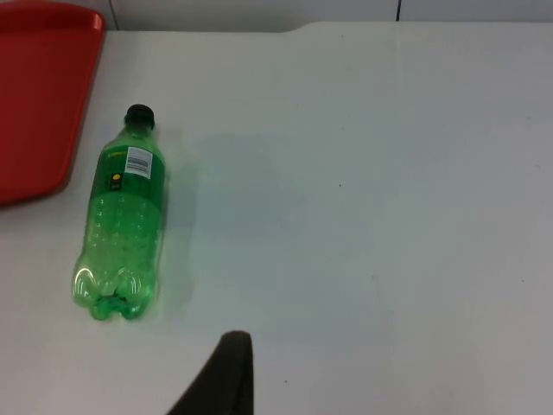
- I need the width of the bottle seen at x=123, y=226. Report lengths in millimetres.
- about 67 millimetres
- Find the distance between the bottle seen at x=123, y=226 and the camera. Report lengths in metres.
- about 0.442 metres
